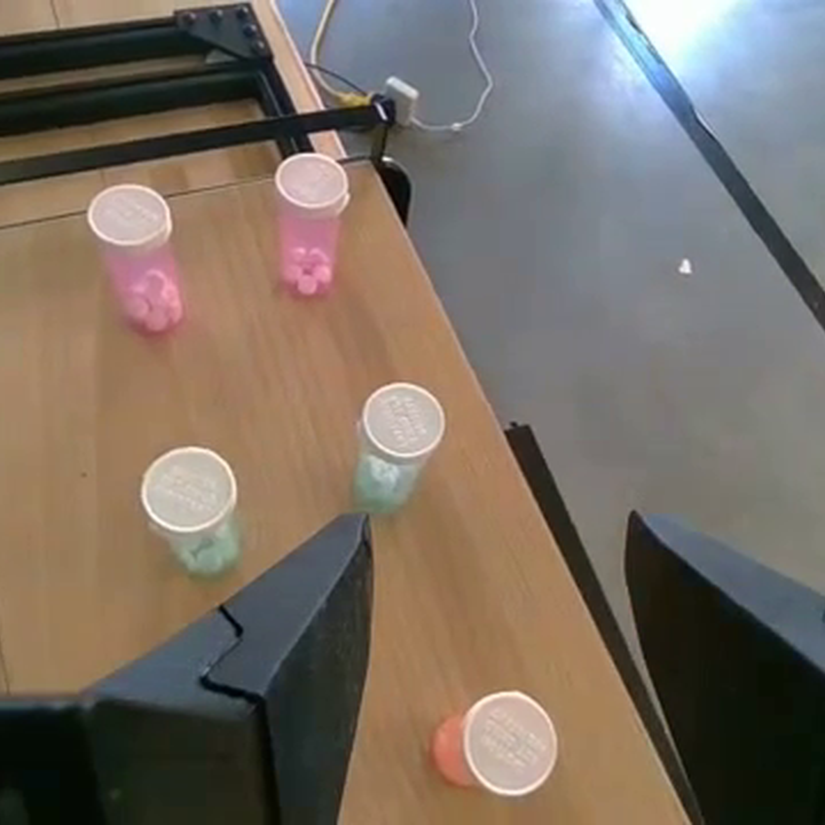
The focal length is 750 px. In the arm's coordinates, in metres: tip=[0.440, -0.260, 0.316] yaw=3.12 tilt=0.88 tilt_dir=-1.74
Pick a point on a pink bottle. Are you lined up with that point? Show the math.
Pink bottle: pixel (129, 216)
Spot straight below the gripper: (383, 706)
Offset right in the picture ≈ -0.101 m
Offset up in the picture ≈ 0.143 m
Picture right, in the arm's axes = (cos(yaw), sin(yaw)) = (cos(3.12), sin(3.12)) = (-1.000, 0.022)
Picture up, in the arm's axes = (-sin(yaw), cos(yaw)) = (-0.022, -1.000)
Move = offset right × picture right + offset up × picture up = -0.101 × (-1.000, 0.022) + 0.143 × (-0.022, -1.000) = (0.098, -0.145) m
Target = tip + move = (0.440, -0.260) + (0.098, -0.145) = (0.538, -0.405) m
Length of the move = √(0.098² + (-0.145)²) = 0.175 m
Lined up (within 0.02 m)? 0.175 ≥ 0.02, so no
